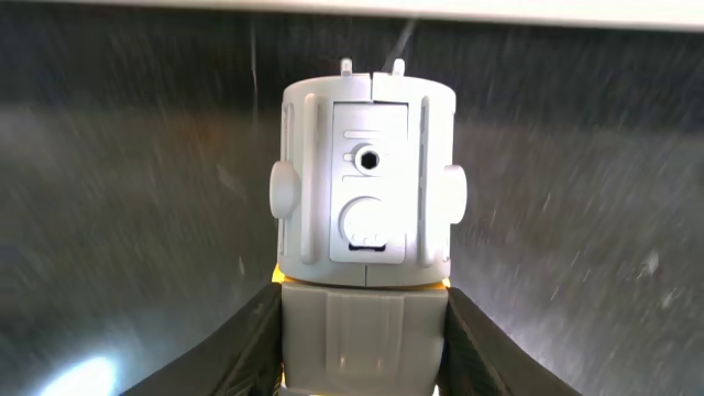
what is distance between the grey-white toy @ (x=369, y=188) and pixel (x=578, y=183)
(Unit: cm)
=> 21 centimeters
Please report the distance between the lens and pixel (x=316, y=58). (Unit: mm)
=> 247 millimeters
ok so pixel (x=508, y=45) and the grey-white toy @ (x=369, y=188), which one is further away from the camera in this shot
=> pixel (x=508, y=45)
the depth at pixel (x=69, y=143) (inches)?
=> 9 inches
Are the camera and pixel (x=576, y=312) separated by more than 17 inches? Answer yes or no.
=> no
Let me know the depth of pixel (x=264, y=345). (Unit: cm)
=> 7 centimeters
